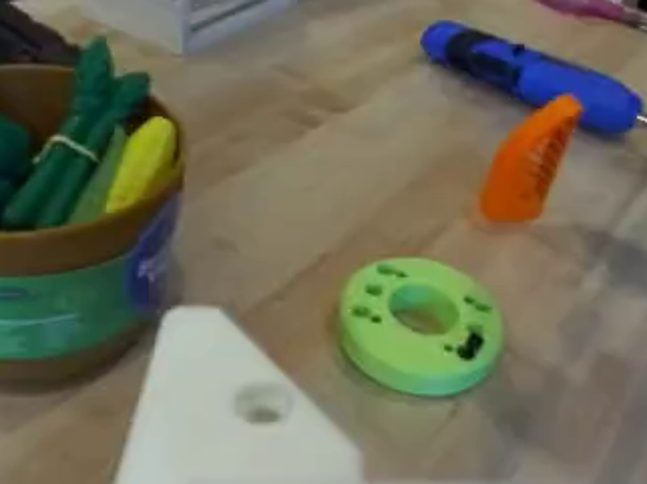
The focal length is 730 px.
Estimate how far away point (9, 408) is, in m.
0.323
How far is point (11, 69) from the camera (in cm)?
35.9
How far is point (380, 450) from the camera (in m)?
0.337
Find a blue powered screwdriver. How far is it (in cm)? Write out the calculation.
Pixel: (529, 71)
Opposite edges: (528, 104), (549, 54)
Size in pixels = sqrt((549 - 528)**2 + (104 - 54)**2) = 54 px
Actual size ~ 4.5 cm
Depth = focal length * actual size / size in pixels = 730 * 4.5 / 54 = 60.8 cm
